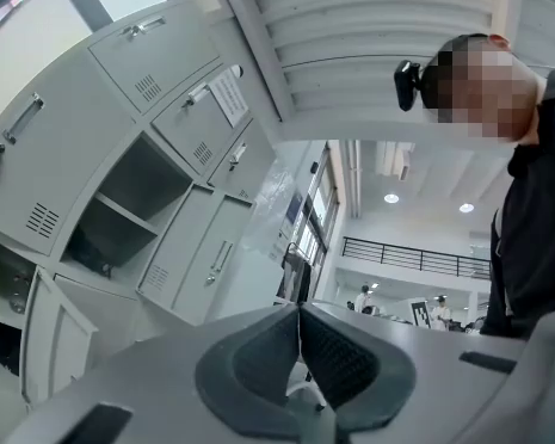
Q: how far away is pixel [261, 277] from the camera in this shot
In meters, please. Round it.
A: Approximately 1.06 m
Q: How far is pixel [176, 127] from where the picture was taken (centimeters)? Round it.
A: Approximately 53 cm
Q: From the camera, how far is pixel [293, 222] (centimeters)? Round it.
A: Approximately 237 cm
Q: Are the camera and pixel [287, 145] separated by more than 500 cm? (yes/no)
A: No
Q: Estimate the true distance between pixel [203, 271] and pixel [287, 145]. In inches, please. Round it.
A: Approximately 78 in
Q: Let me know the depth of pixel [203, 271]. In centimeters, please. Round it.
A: Approximately 53 cm
